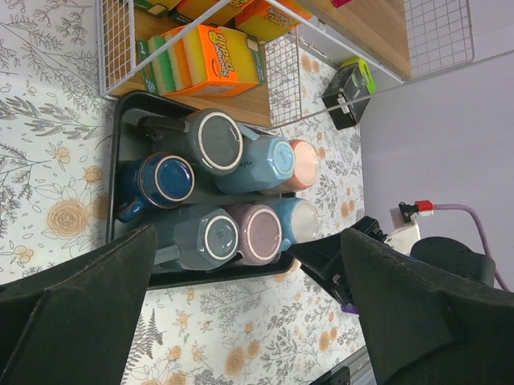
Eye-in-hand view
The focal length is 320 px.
1. With one ping from a sonar on the camera, would it pick up the echo off the light blue mug at (x=297, y=212) after the one off the dark blue mug at (x=157, y=180)?
yes
2. Suppose a cable pulls the dark blue mug at (x=157, y=180) and the light blue mug at (x=297, y=212) toward the lens at the same speed. Does the dark blue mug at (x=157, y=180) arrive first?
yes
3. If this photo were rotated 90 degrees counterclockwise, would the light blue mug at (x=297, y=212) end up below or above the dark blue mug at (x=157, y=180)?
above
4. If the light blue mug at (x=297, y=212) stays put and the dark blue mug at (x=157, y=180) is nudged so they touch, which way is the dark blue mug at (x=157, y=180) nudged, right or left, as the camera sees it?
right
